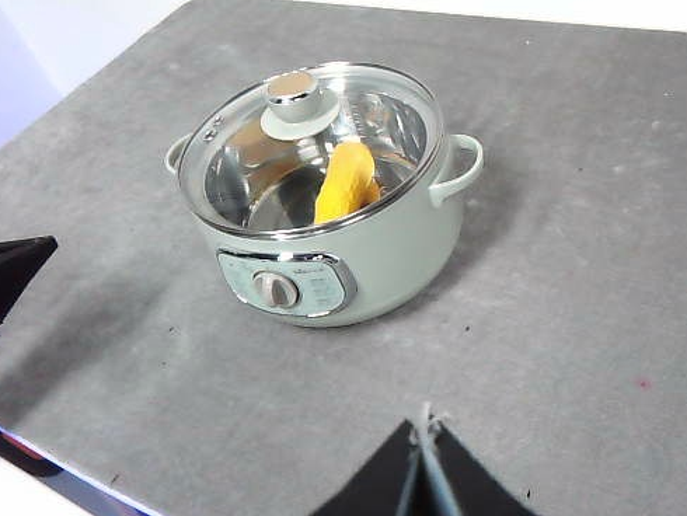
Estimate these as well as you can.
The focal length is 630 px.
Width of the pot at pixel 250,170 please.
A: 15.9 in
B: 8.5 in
B

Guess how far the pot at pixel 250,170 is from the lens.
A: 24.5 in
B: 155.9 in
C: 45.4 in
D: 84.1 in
A

